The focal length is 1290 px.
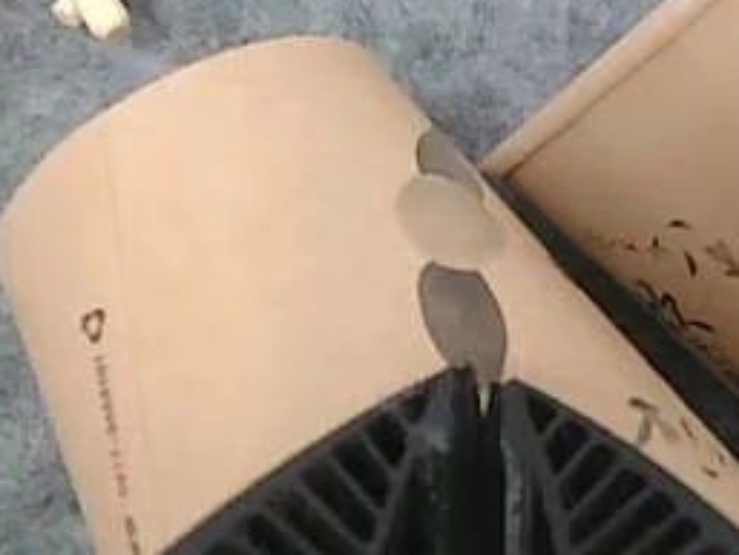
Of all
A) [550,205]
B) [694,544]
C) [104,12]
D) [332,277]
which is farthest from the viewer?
[104,12]

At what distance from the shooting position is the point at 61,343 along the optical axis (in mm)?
151

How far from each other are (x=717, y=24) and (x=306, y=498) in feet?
0.224

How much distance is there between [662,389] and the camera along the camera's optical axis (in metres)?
0.154

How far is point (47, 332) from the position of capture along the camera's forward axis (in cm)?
15.3

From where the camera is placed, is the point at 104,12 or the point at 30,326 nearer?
the point at 30,326

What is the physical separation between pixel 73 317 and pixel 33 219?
0.043 feet

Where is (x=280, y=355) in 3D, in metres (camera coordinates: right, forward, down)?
(-0.009, 0.139, 0.008)

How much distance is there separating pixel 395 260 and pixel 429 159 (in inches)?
0.68

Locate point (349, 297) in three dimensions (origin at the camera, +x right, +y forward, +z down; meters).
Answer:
(-0.002, 0.141, 0.002)

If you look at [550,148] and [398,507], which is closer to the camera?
[398,507]

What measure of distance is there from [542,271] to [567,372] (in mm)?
16

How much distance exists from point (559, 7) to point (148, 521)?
0.114 metres

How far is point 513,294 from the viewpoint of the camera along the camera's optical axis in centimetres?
14.8

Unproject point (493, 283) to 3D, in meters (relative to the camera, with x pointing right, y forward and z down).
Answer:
(0.014, 0.147, 0.001)

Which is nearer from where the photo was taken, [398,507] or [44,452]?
[398,507]

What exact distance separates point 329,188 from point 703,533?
6.2 centimetres

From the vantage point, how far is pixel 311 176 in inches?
5.78

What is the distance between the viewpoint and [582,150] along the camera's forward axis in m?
0.152

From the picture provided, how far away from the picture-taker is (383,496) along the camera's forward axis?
117mm

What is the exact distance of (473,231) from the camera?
151 mm

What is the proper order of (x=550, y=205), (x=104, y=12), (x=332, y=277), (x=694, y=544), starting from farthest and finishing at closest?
(x=104, y=12)
(x=550, y=205)
(x=332, y=277)
(x=694, y=544)

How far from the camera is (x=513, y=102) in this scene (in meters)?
0.206
